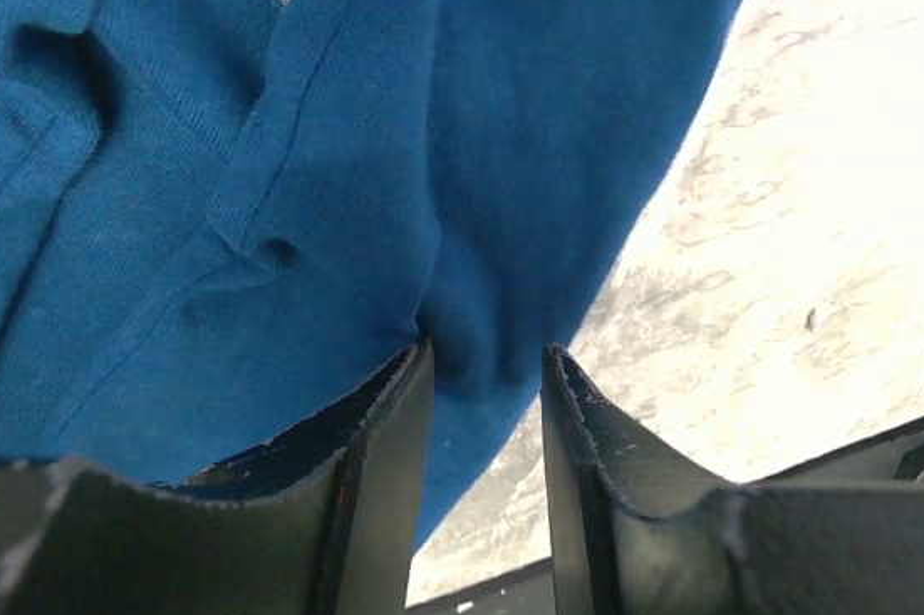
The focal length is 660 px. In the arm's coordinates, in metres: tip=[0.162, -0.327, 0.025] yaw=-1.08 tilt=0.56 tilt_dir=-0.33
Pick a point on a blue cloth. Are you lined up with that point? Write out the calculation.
Blue cloth: pixel (243, 191)
Where the gripper would land: (476, 343)
Offset right in the picture ≈ -0.043 m
Offset up in the picture ≈ 0.046 m
Picture right, in the arm's axes = (cos(yaw), sin(yaw)) = (cos(-1.08), sin(-1.08)) = (0.471, -0.882)
Picture up, in the arm's axes = (-sin(yaw), cos(yaw)) = (0.882, 0.471)
Move = offset right · picture right + offset up · picture up = -0.043 · (0.471, -0.882) + 0.046 · (0.882, 0.471) = (0.020, 0.060) m
Target = tip + move = (0.162, -0.327) + (0.020, 0.060) = (0.182, -0.267) m
Length of the move = √(0.020² + 0.060²) = 0.063 m
Lined up (within 0.02 m)? 0.063 ≥ 0.02, so no
